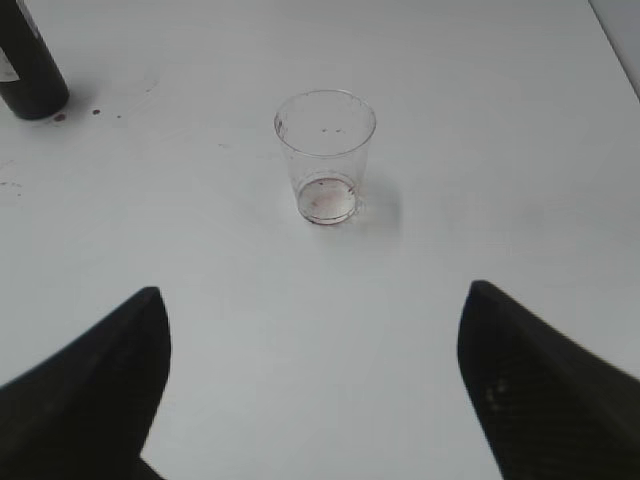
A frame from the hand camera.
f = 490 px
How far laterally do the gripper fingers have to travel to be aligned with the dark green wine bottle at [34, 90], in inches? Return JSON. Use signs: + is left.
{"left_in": 10}

